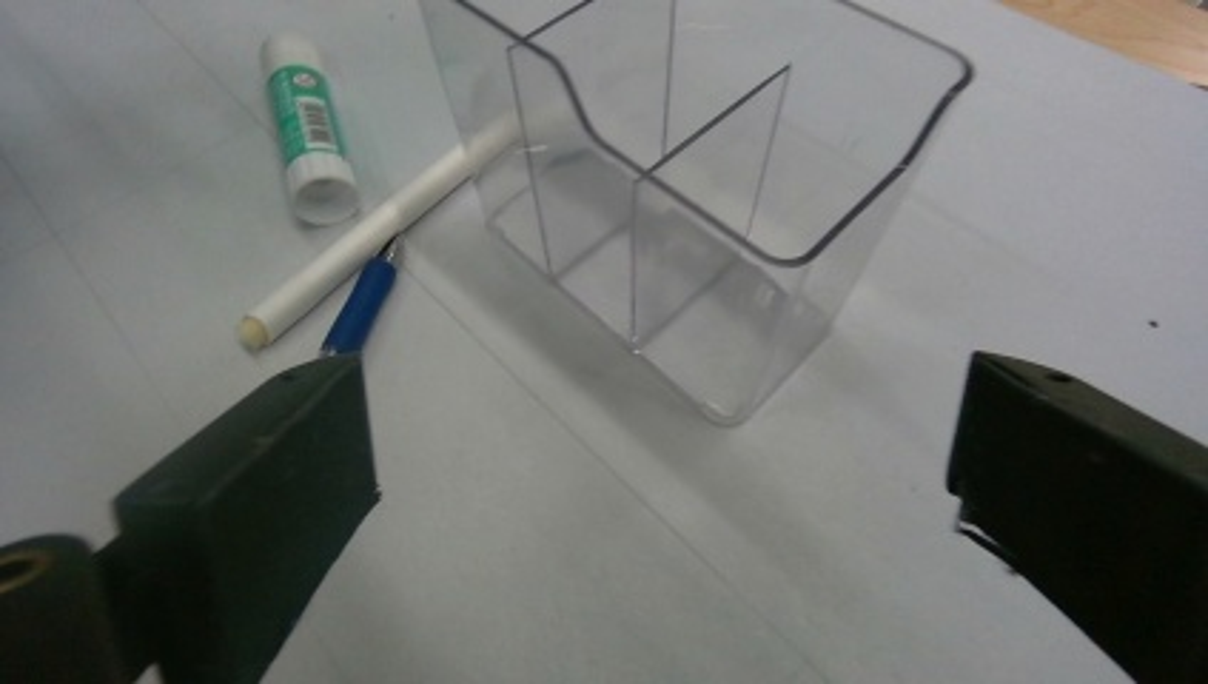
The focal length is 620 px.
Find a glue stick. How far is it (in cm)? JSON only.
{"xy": [320, 183], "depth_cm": 23.0}
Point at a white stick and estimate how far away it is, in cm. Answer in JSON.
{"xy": [274, 314], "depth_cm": 21.9}
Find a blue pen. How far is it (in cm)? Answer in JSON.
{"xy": [357, 314], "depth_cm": 21.4}
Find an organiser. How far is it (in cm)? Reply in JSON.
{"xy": [745, 129], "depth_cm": 16.4}
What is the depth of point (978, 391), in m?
0.087
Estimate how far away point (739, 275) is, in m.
0.134
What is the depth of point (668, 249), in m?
0.148
